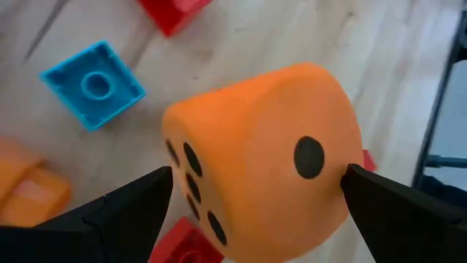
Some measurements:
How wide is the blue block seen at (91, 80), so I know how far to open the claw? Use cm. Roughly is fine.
3cm

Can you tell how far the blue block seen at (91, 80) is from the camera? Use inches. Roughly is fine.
Close to 4in.

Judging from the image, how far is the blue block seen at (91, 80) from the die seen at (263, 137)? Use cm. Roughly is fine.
I get 9cm.

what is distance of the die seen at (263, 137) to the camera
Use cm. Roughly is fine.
9cm or so.

